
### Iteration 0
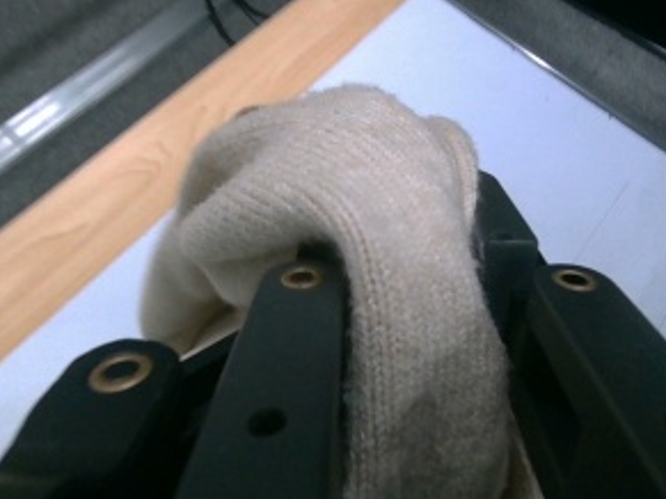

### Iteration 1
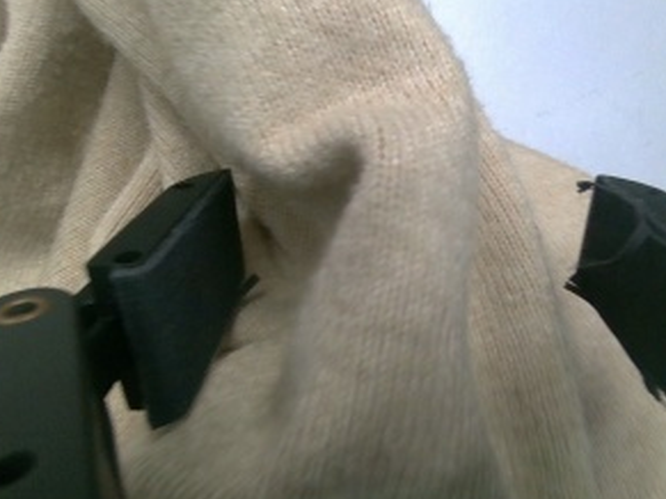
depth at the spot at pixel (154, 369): 7.5 cm
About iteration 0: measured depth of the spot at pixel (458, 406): 8.2 cm
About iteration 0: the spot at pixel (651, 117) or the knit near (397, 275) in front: the knit near (397, 275)
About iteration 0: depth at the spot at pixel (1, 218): 121.7 cm
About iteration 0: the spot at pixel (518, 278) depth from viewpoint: 9.0 cm
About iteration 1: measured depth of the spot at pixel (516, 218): 7.3 cm
